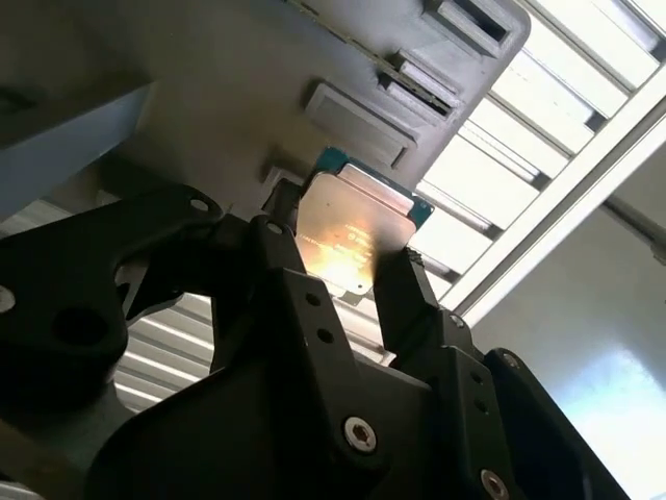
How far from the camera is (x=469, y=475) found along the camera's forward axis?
0.07 meters

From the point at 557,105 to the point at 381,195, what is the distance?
0.14m

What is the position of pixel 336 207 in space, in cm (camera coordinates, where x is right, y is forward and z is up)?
(0.2, 13.9, 1.4)

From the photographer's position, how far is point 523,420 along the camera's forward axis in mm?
98

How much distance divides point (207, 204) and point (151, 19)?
13.1cm

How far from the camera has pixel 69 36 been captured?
189mm

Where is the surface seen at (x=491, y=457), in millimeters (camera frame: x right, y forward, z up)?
(28, 71, -36)

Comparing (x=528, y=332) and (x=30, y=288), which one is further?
(x=528, y=332)

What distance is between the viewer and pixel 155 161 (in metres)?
0.22

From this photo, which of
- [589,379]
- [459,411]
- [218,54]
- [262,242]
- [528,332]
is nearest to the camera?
[459,411]

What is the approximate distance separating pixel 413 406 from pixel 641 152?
23.2 centimetres

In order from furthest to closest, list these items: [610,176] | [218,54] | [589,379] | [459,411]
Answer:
1. [589,379]
2. [610,176]
3. [218,54]
4. [459,411]

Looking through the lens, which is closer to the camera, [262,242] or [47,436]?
[47,436]

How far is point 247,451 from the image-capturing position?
0.203 feet

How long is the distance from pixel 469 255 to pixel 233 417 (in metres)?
0.23

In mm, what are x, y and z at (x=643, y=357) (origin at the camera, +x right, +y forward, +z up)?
(1179, 1541, -411)

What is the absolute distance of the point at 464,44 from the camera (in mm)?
190

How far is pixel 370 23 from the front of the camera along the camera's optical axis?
7.40 inches

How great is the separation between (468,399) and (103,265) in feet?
0.24

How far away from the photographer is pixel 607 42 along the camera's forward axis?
20.1 centimetres

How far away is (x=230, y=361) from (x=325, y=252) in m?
0.07

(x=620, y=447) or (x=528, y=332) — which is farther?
(x=620, y=447)

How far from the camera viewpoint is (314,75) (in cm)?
20.0
